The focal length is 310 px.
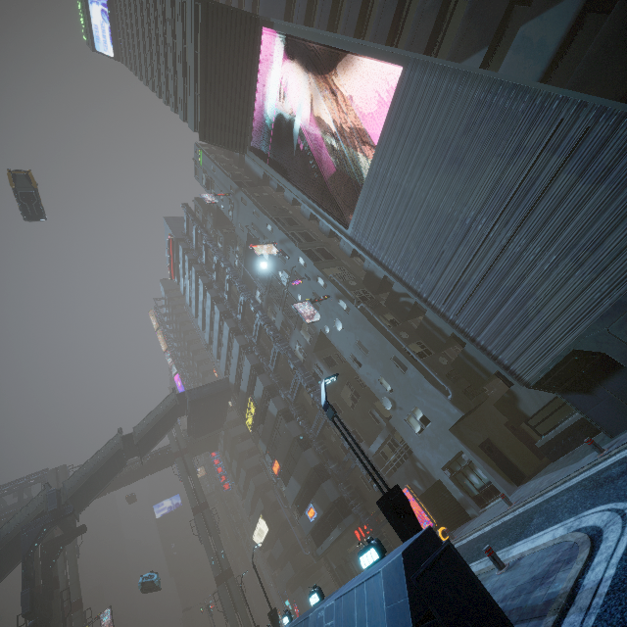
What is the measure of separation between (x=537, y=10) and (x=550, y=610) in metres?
19.1

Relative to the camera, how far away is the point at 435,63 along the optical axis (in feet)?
42.9

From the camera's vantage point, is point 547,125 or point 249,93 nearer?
point 547,125

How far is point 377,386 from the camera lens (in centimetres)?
2230

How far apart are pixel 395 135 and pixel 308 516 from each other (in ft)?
102

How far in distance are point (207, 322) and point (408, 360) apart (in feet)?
105

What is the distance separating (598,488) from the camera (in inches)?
338

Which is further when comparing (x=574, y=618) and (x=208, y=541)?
(x=208, y=541)

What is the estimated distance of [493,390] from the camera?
21.0 metres

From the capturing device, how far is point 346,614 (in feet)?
23.4

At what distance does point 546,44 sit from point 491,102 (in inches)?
150

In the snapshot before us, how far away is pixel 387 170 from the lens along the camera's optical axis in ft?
52.8

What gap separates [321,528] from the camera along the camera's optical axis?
28.3 m

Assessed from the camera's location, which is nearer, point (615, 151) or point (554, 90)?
point (615, 151)

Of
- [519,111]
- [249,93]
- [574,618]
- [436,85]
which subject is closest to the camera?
[574,618]

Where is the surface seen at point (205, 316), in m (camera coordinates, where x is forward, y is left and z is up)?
(45.09, 15.57, -0.49)

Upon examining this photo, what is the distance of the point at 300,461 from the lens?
1109 inches

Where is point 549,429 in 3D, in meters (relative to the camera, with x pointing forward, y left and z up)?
(15.63, -11.75, -5.79)

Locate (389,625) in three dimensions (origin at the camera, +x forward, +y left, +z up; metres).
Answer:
(5.40, -1.31, -5.38)

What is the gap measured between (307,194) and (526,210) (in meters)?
15.6

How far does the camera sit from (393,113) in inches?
596

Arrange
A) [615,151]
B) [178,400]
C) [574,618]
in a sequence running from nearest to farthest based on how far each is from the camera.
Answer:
[574,618]
[615,151]
[178,400]

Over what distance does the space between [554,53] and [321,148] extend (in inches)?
1367
